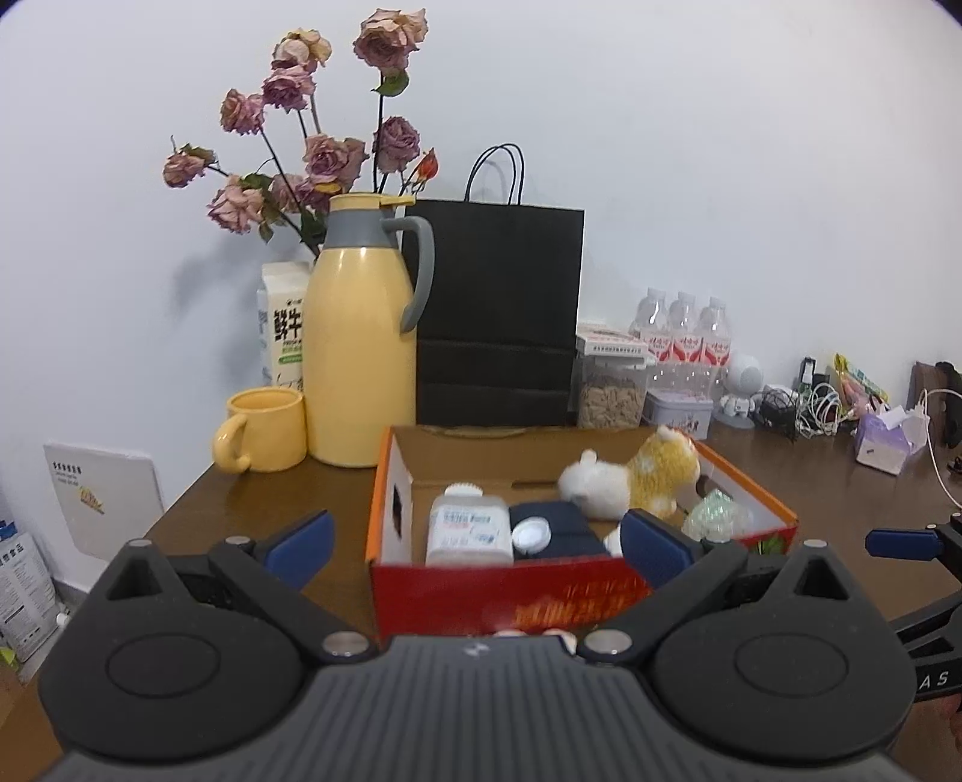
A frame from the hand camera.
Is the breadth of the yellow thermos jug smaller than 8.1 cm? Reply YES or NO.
NO

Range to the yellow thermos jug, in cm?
46.4 cm

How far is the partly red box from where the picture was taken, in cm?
48.4 cm

